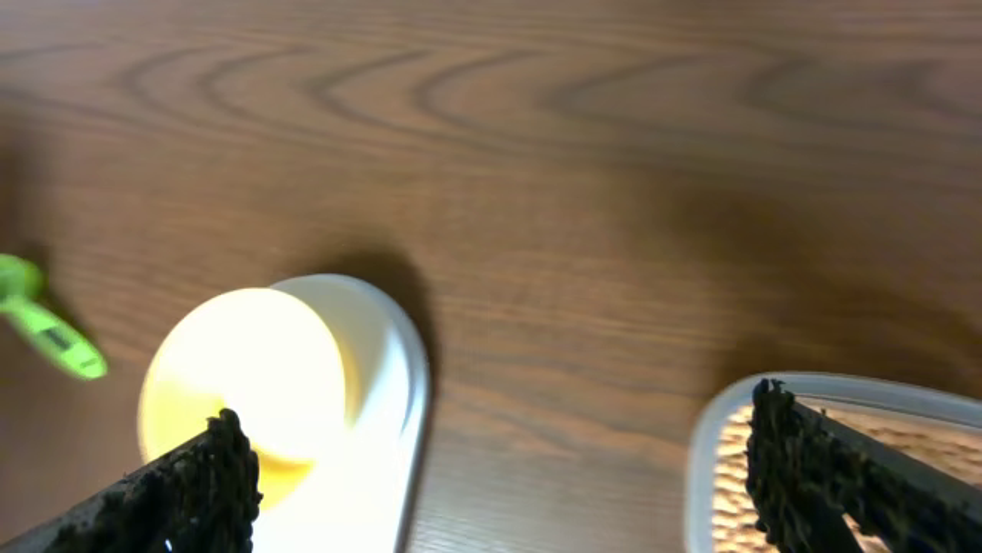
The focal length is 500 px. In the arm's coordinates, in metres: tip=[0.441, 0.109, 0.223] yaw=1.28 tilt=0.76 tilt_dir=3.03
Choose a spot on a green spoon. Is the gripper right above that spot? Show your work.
Green spoon: at (49, 332)
Where the gripper would land: (548, 443)
Error right in the image ≈ -0.382 m
Error up in the image ≈ 0.076 m
Image right, in the arm's axes = (cos(yaw), sin(yaw)) = (cos(1.28), sin(1.28)) = (0.287, 0.958)
Image up, in the arm's axes = (-sin(yaw), cos(yaw)) = (-0.958, 0.287)
Move = error right · image right + error up · image up = -0.382 · (0.287, 0.958) + 0.076 · (-0.958, 0.287) = (-0.182, -0.344) m
New position = tip + move = (0.441, 0.109) + (-0.182, -0.344) = (0.259, -0.235) m
Length of the move = √((-0.182)² + (-0.344)²) = 0.389 m
Lined up (within 0.02 m)? 0.389 ≥ 0.02, so no
